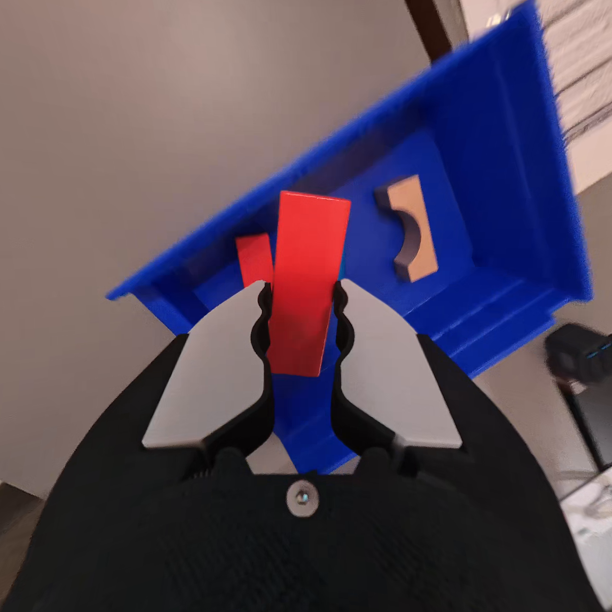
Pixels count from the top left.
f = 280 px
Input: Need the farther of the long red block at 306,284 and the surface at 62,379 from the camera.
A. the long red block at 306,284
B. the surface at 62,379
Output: B
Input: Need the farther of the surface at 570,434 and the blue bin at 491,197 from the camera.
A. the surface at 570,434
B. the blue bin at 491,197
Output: A
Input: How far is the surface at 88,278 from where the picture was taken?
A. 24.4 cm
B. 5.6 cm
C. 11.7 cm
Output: A
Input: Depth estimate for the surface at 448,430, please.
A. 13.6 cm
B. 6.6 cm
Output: B
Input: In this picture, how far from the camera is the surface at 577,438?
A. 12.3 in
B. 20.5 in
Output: B
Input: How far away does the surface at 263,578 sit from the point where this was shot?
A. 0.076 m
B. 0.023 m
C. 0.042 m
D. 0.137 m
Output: C
